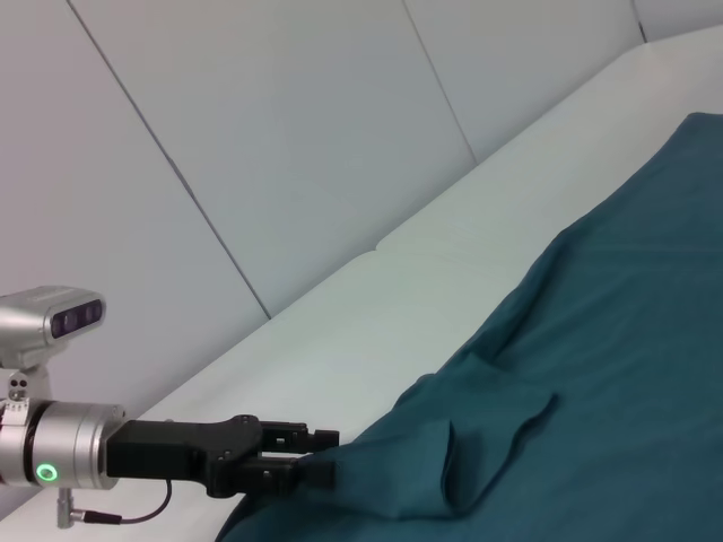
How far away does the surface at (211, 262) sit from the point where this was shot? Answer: It's roughly 841mm from the lens.
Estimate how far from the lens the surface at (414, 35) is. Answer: Depth: 926mm.
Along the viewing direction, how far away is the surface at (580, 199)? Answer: About 706mm.
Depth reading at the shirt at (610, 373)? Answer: The camera is 445mm from the shirt at (610, 373).
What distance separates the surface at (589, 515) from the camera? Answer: Close to 358mm.
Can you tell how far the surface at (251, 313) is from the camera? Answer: That's 874mm.
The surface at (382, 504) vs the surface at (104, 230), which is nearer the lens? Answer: The closer one is the surface at (382, 504).
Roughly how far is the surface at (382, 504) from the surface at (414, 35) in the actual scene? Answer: It's about 678mm.
